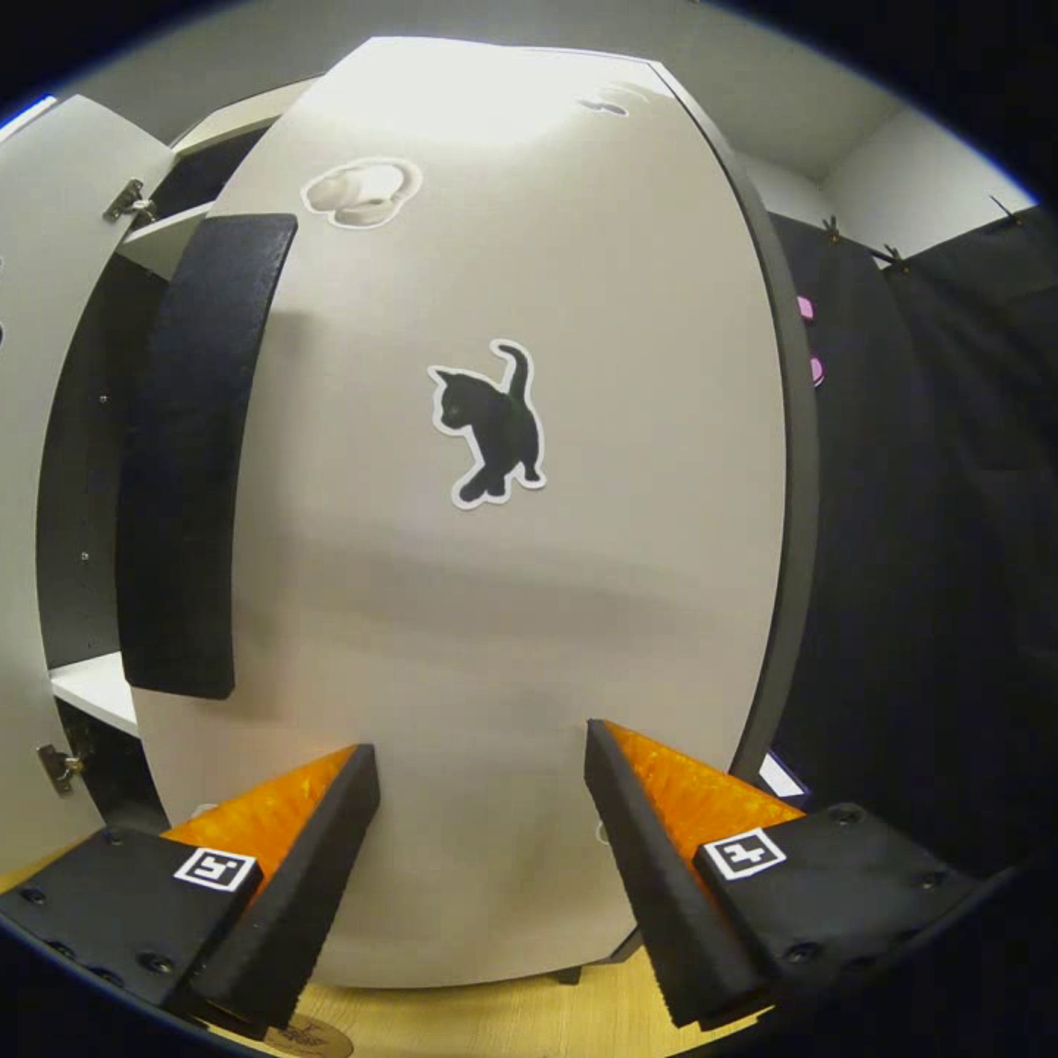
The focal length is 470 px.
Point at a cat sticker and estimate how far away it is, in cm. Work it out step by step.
Pixel: (481, 409)
Endpoints: (440, 431), (537, 416)
Apparent span = √((537 - 440)² + (431 - 416)²) = 98 px
Real span ≈ 3.0 cm
Distance = focal length · real span / apparent span = 470 · 3.0 / 98 = 14.4 cm
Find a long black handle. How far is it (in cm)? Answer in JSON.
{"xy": [193, 607], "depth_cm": 10.7}
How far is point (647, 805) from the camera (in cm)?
8.8
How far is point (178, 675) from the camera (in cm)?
10.6
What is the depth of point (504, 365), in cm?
13.6
